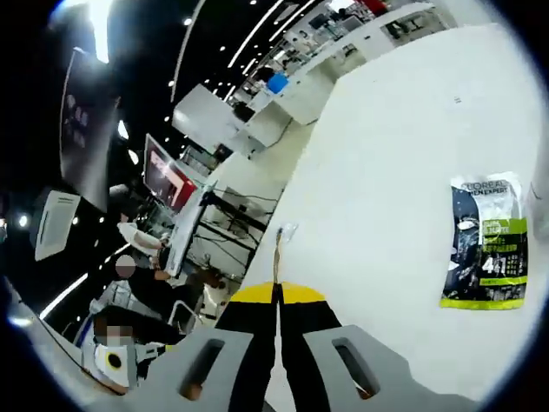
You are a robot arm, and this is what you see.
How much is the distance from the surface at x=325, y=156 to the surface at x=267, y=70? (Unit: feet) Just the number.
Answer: 14.2
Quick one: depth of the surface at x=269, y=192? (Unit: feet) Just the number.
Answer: 7.1
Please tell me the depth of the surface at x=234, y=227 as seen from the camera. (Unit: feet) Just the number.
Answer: 8.0
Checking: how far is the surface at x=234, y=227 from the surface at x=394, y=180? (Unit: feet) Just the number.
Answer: 7.7
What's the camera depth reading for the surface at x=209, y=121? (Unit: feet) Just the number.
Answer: 13.6
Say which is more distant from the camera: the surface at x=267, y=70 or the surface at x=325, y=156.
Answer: surface at x=267, y=70
